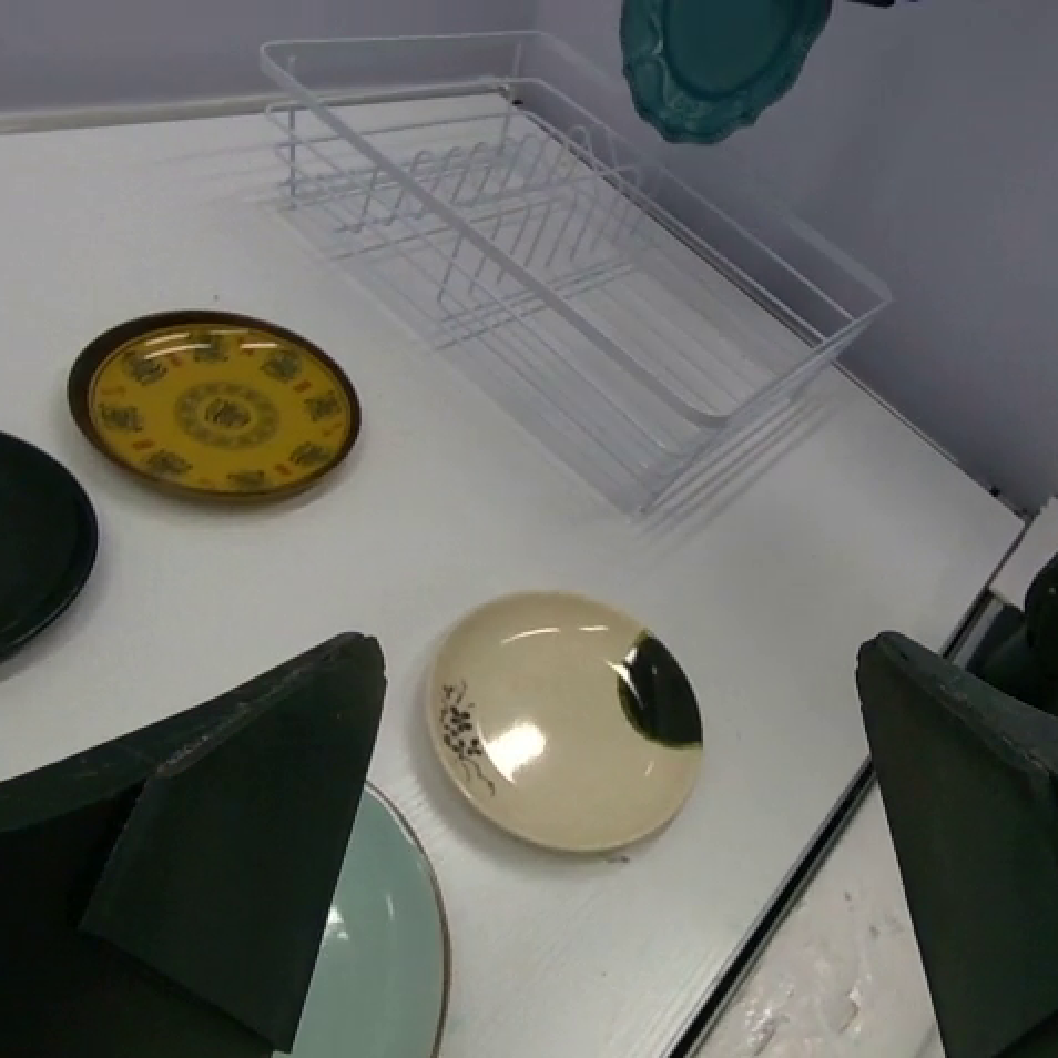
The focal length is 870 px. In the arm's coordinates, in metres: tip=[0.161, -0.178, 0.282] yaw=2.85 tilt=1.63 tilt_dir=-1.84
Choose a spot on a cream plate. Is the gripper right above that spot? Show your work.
Cream plate: pixel (562, 710)
Spot straight below the gripper: (376, 1025)
Error right in the image ≈ 0.067 m
Error up in the image ≈ 0.161 m
Image right, in the arm's axes = (cos(yaw), sin(yaw)) = (cos(2.85), sin(2.85)) = (-0.958, 0.287)
Image up, in the arm's axes = (-sin(yaw), cos(yaw)) = (-0.287, -0.958)
Move = error right × image right + error up × image up = 0.067 × (-0.958, 0.287) + 0.161 × (-0.287, -0.958) = (-0.110, -0.135) m
Target = tip + move = (0.161, -0.178) + (-0.110, -0.135) = (0.051, -0.313) m
Distance to move = √((-0.110)² + (-0.135)²) = 0.174 m
Lined up (within 0.02 m)? 0.174 ≥ 0.02, so no
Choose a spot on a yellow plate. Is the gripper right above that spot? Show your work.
Yellow plate: pixel (216, 404)
Spot straight below the gripper: (376, 1025)
Error right in the image ≈ -0.158 m
Error up in the image ≈ 0.311 m
Image right, in the arm's axes = (cos(yaw), sin(yaw)) = (cos(2.85), sin(2.85)) = (-0.958, 0.287)
Image up, in the arm's axes = (-sin(yaw), cos(yaw)) = (-0.287, -0.958)
Move = error right × image right + error up × image up = -0.158 × (-0.958, 0.287) + 0.311 × (-0.287, -0.958) = (0.062, -0.343) m
Target = tip + move = (0.161, -0.178) + (0.062, -0.343) = (0.223, -0.521) m
Distance to move = √(0.062² + (-0.343)²) = 0.349 m
Lined up (within 0.02 m)? 0.349 ≥ 0.02, so no
